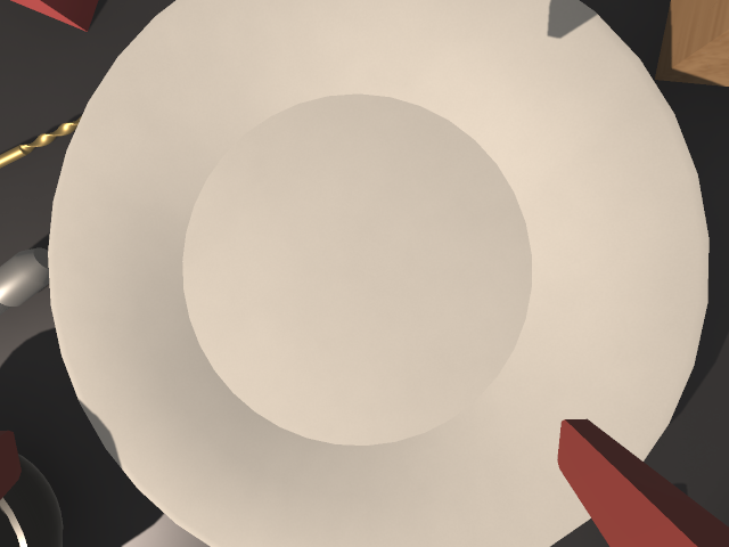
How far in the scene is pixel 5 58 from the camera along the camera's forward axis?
0.647ft

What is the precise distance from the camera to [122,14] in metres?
0.191

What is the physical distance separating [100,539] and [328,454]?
0.393 ft

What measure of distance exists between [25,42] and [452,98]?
18.9cm

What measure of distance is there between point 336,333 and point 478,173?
8.3 cm

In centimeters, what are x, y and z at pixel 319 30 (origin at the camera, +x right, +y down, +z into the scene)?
(-1.7, -9.2, 17.3)

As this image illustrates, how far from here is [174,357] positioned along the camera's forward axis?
190mm

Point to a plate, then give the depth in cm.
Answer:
(375, 266), 18.3 cm

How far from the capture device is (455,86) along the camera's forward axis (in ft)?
0.568

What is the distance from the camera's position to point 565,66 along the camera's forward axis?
0.163 metres

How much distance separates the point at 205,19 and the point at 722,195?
201 mm

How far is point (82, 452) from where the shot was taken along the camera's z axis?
0.205 metres

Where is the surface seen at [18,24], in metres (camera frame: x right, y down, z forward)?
(-0.154, -0.111, 0.196)

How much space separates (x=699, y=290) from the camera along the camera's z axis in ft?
0.525

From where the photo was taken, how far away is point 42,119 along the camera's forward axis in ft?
0.647

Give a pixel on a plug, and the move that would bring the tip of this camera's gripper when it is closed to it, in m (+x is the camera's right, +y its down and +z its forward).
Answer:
(13, 283), offset (-0.133, -0.029, 0.098)
